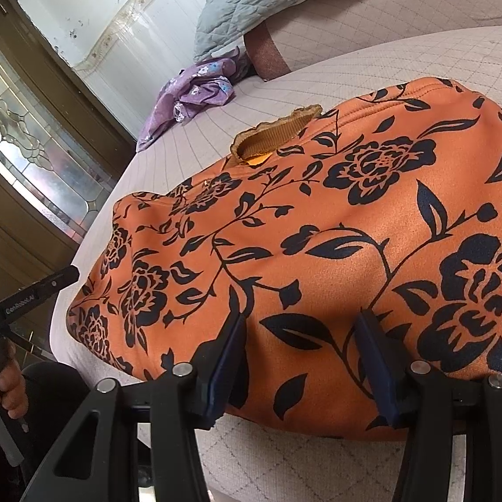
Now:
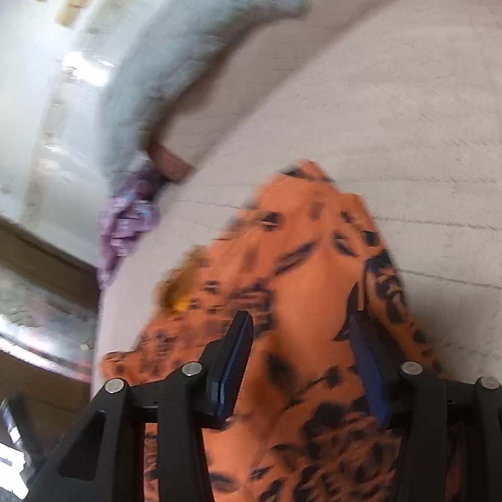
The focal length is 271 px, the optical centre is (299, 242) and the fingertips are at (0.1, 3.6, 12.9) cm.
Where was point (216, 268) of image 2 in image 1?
[340, 120]
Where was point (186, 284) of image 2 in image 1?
[274, 140]
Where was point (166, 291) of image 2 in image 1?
[245, 139]
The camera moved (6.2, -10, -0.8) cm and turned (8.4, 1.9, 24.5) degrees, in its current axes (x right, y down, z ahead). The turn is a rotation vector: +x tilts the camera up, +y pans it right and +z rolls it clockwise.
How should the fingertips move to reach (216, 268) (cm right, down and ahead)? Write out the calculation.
In image 1: (340, 120)
Lens distortion: too large to triangulate
Depth by eye ≈ 24.0 cm
Right of the camera ≈ -7.6 cm
Down from the camera ≈ 2.3 cm
From the fingertips = (right, down, depth) - fingertips = (-7.6, 2.3, 24.0) - (0.1, 3.6, 12.9) = (-7.7, -1.3, 11.1) cm
Would closing now pinch that exact spot? no
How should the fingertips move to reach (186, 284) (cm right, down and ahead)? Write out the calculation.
In image 1: (274, 140)
Lens distortion: too large to triangulate
Depth by eye ≈ 30.3 cm
Right of the camera ≈ -13.5 cm
Down from the camera ≈ 5.0 cm
From the fingertips = (right, down, depth) - fingertips = (-13.5, 5.0, 30.3) - (0.1, 3.6, 12.9) = (-13.6, 1.4, 17.4) cm
Would closing now pinch that exact spot? no
